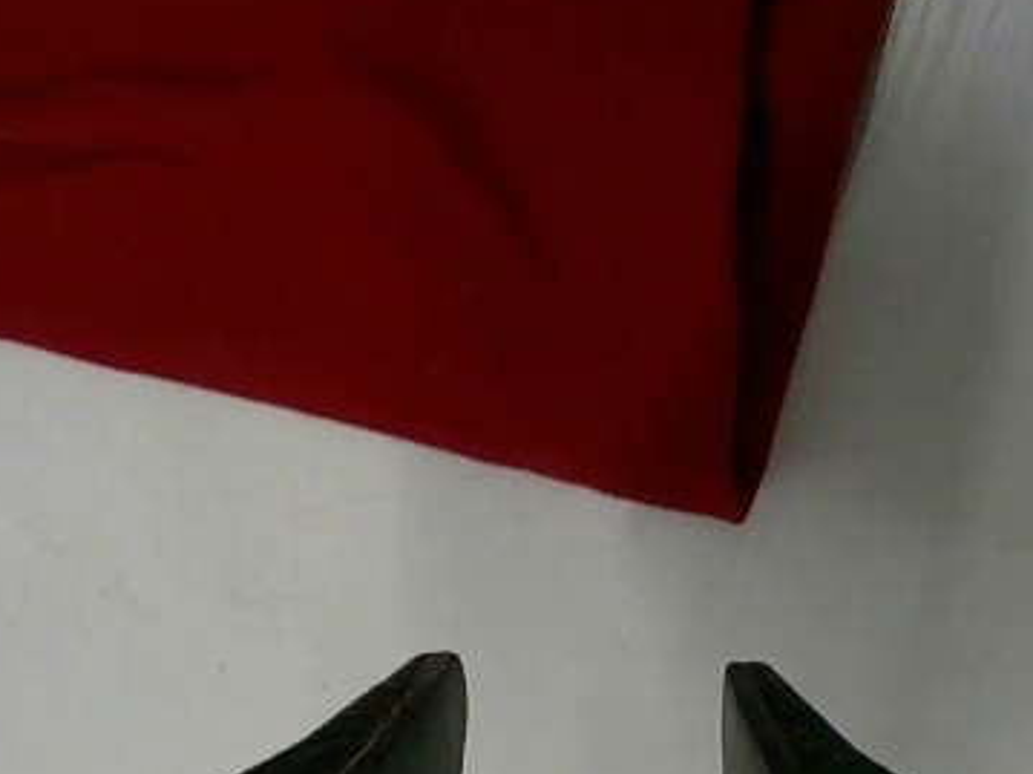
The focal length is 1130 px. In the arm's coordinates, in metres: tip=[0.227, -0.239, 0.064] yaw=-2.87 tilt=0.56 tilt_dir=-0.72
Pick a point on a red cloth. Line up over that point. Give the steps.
Red cloth: at (444, 145)
Going straight down, the gripper lands at: (693, 542)
Gap right in the picture ≈ -0.037 m
Gap up in the picture ≈ 0.063 m
Picture right, in the arm's axes = (cos(yaw), sin(yaw)) = (cos(-2.87), sin(-2.87)) = (-0.963, -0.268)
Picture up, in the arm's axes = (-sin(yaw), cos(yaw)) = (0.268, -0.963)
Move = gap right · picture right + gap up · picture up = -0.037 · (-0.963, -0.268) + 0.063 · (0.268, -0.963) = (0.053, -0.051) m
Goal = tip + move = (0.227, -0.239) + (0.053, -0.051) = (0.280, -0.290) m
Length of the move = √(0.053² + (-0.051)²) = 0.074 m
Already lined up (within 0.02 m)? 0.074 ≥ 0.02, so no
